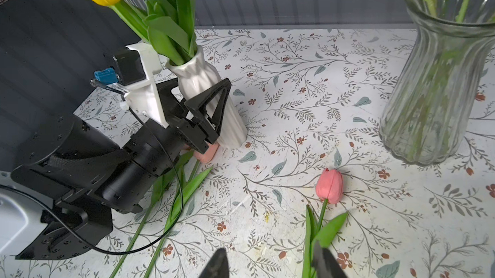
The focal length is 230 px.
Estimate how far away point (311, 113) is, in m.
0.436
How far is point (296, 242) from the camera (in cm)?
31.9
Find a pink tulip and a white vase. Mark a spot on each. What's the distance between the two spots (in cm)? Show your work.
Pink tulip: pixel (330, 181), depth ≈ 31.8 cm
White vase: pixel (198, 74), depth ≈ 32.2 cm
Difference in the image plane ≈ 22.7 cm
Depth difference = 32.2 − 31.8 = 0.4 cm
Total distance = √(difference in the image plane² + depth difference²) = √(22.7² + 0.4²) = 22.7 cm
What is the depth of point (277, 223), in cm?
34.0
